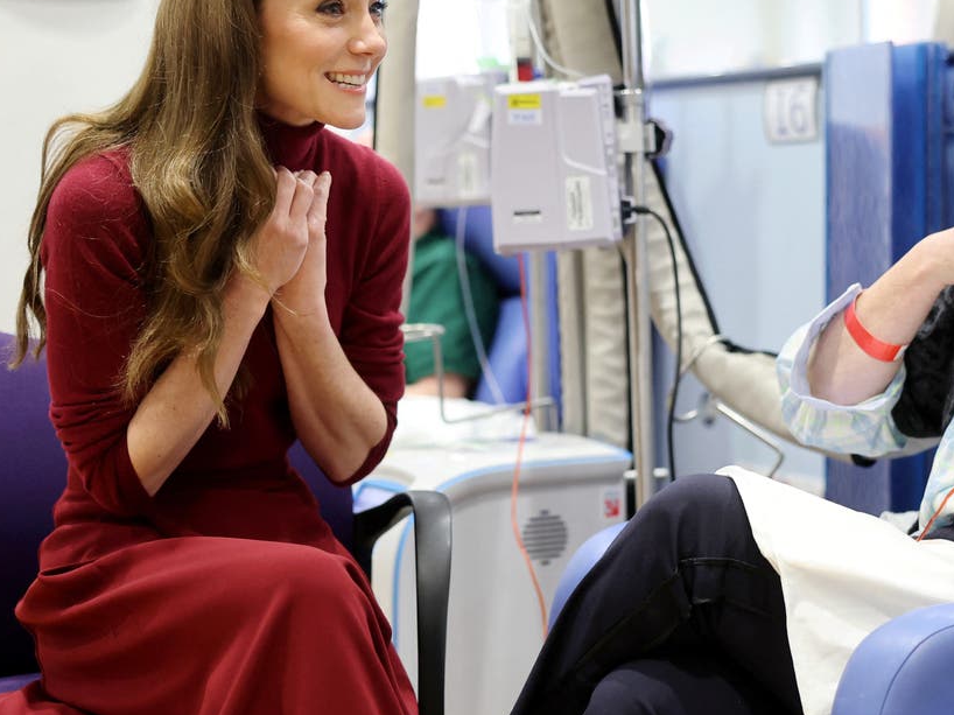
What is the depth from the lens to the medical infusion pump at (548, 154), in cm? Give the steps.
Opposite edges: (555, 81), (555, 250)
True span across the view ≈ 28.3 cm
Span in the image = 250 - 81 = 169 px
Focal length ≈ 1510 px
Depth = focal length * true span / span in the image = 1510 * 28.3 / 169 = 252.9 cm
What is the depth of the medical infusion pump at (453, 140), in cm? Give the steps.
Opposite edges: (460, 74), (453, 207)
True span across the view ≈ 25.0 cm
Span in the image = sqrt((460 - 453)^2 + (207 - 74)^2) = 133 px
Depth = focal length * true span / span in the image = 1510 * 25.0 / 133 = 283.8 cm
